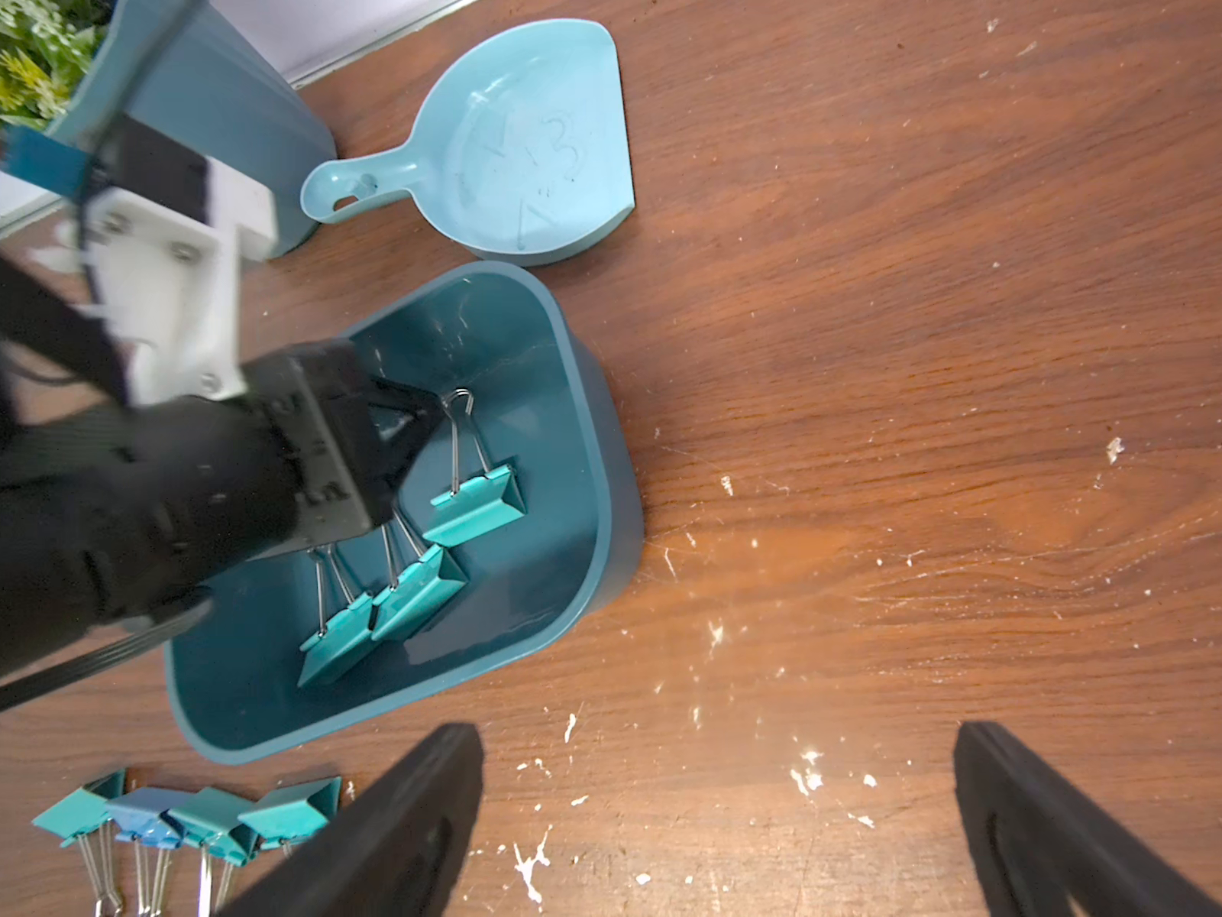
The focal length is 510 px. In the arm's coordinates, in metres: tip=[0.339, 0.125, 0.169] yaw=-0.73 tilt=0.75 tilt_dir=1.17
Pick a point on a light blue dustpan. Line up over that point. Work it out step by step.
Light blue dustpan: pixel (512, 163)
Going straight down, the gripper lands at: (784, 657)
Error right in the picture ≈ -0.158 m
Error up in the picture ≈ 0.273 m
Picture right, in the arm's axes = (cos(yaw), sin(yaw)) = (cos(-0.73), sin(-0.73)) = (0.745, -0.667)
Picture up, in the arm's axes = (-sin(yaw), cos(yaw)) = (0.667, 0.745)
Move = error right × picture right + error up × picture up = -0.158 × (0.745, -0.667) + 0.273 × (0.667, 0.745) = (0.064, 0.309) m
New position = tip + move = (0.339, 0.125) + (0.064, 0.309) = (0.403, 0.434) m
Length of the move = √(0.064² + 0.309²) = 0.316 m
Lined up to begin with (within 0.02 m)? 0.316 ≥ 0.02, so no
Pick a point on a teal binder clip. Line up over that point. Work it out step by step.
Teal binder clip: pixel (293, 813)
Going straight down, the gripper lands at: (784, 657)
Error right in the picture ≈ -0.269 m
Error up in the picture ≈ -0.085 m
Picture right, in the arm's axes = (cos(yaw), sin(yaw)) = (cos(-0.73), sin(-0.73)) = (0.745, -0.667)
Picture up, in the arm's axes = (-sin(yaw), cos(yaw)) = (0.667, 0.745)
Move = error right × picture right + error up × picture up = -0.269 × (0.745, -0.667) + (-0.085) × (0.667, 0.745) = (-0.257, 0.116) m
New position = tip + move = (0.339, 0.125) + (-0.257, 0.116) = (0.082, 0.241) m
Length of the move = √((-0.257)² + 0.116²) = 0.282 m
Lined up to begin with (within 0.02 m)? 0.282 ≥ 0.02, so no
